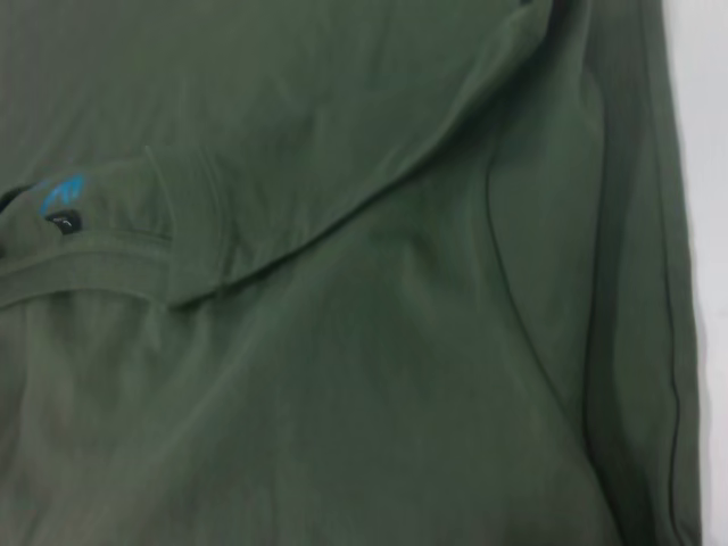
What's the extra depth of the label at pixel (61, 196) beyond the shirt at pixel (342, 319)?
0.080 m

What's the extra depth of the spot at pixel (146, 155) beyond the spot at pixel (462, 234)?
0.087 m

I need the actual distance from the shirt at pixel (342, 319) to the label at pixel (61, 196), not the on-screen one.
0.171 m

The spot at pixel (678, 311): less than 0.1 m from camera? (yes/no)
no

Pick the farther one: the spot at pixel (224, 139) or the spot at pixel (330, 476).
the spot at pixel (224, 139)

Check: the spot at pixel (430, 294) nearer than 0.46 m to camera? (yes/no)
yes

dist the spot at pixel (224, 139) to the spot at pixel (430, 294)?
0.143 m

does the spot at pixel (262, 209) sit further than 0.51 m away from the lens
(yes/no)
no

